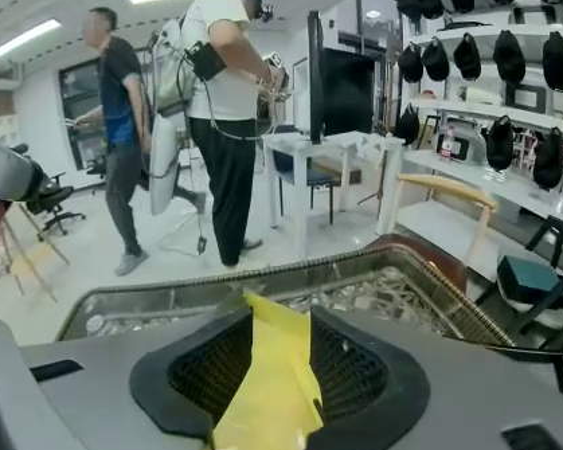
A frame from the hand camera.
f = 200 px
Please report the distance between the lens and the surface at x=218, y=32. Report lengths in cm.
47.7 centimeters.

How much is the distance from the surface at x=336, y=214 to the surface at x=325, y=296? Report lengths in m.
1.651 meters.

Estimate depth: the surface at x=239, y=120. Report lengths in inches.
29.7 inches.

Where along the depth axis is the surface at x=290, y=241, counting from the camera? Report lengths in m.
1.552 meters.

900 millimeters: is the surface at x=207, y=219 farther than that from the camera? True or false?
True.

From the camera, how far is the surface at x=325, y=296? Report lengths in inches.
11.8 inches.

